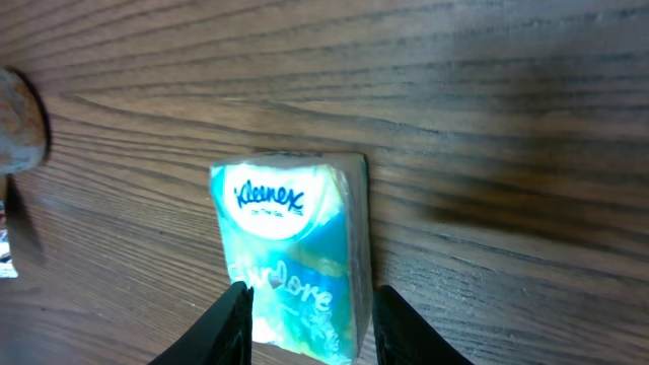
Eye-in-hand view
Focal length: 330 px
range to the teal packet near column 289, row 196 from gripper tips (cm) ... 3.2
